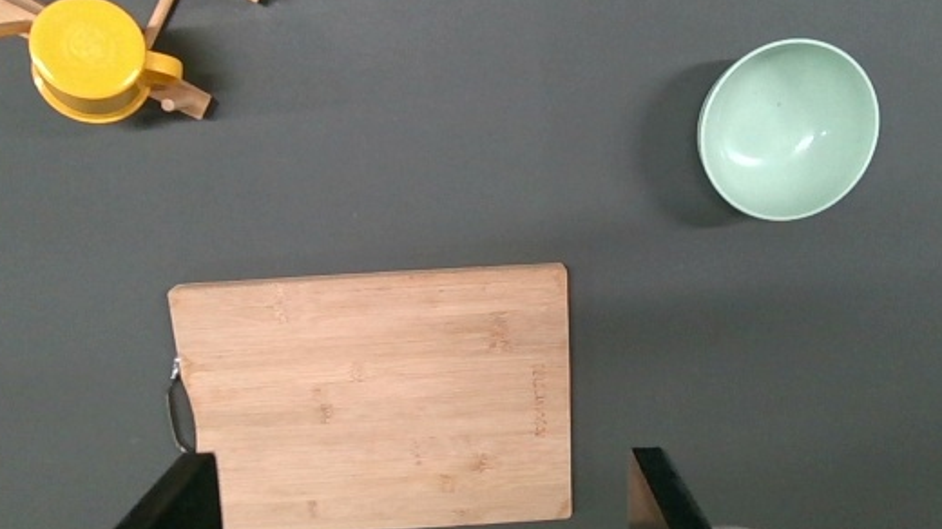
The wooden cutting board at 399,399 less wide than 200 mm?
no

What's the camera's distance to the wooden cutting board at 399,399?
60.4 cm

